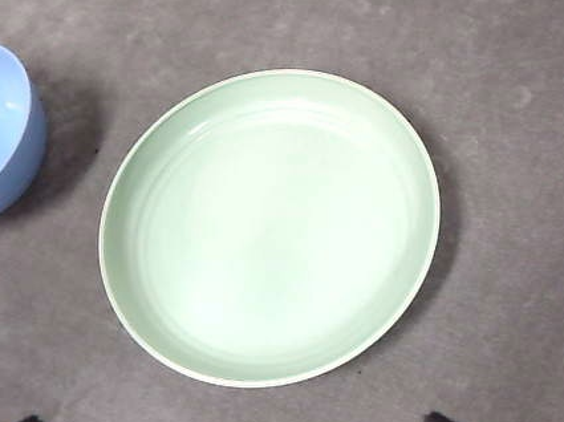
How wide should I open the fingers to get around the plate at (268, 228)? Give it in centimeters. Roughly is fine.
about 20 centimeters
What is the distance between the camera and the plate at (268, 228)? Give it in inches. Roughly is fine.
about 14 inches
